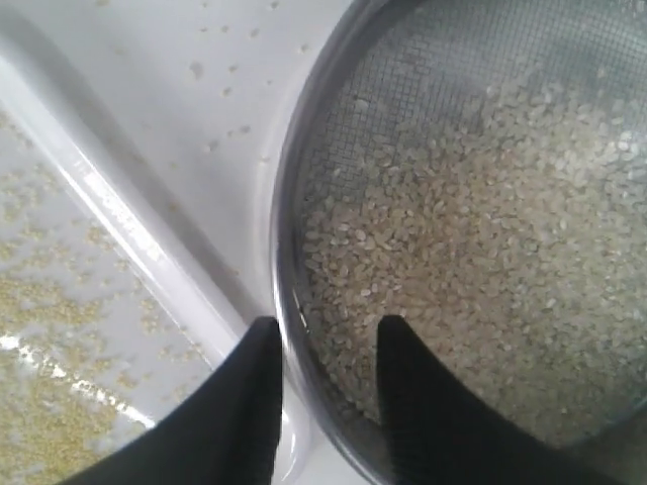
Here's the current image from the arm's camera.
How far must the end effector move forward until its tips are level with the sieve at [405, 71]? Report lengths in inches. Something like 3.2 in.
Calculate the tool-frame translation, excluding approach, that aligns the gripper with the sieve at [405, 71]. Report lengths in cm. To line the gripper up with the sieve at [405, 71] in its own frame, it should move 2.8 cm to the right and 5.9 cm up.
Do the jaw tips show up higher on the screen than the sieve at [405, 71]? No.
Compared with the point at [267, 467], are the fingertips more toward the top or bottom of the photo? The fingertips are closer to the top edge than the point at [267, 467].
